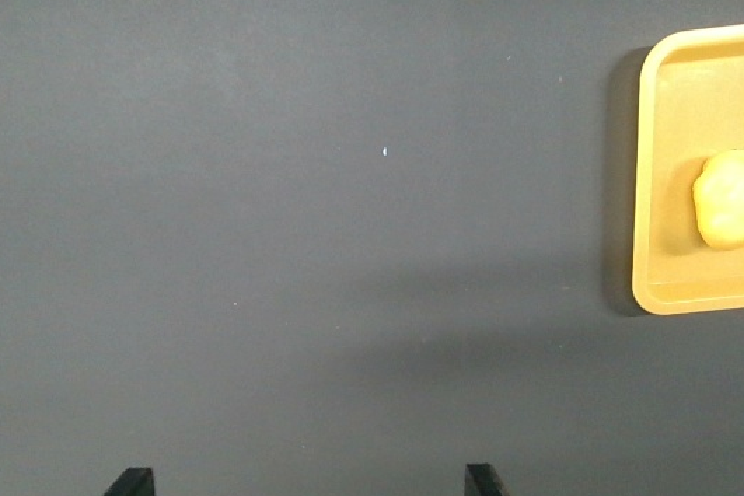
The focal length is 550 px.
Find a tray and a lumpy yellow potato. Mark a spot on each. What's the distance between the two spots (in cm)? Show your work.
Tray: pixel (716, 81), depth ≈ 50.9 cm
Lumpy yellow potato: pixel (736, 187), depth ≈ 49.3 cm
Offset across the image ≈ 10.3 cm
Depth offset = 50.9 - 49.3 = 1.6 cm
Distance = √(offset across the image² + depth offset²) = √(10.3² + 1.6²) = 10.4 cm
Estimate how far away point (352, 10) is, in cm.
49.7
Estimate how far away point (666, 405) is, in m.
0.609
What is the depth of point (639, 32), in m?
0.500
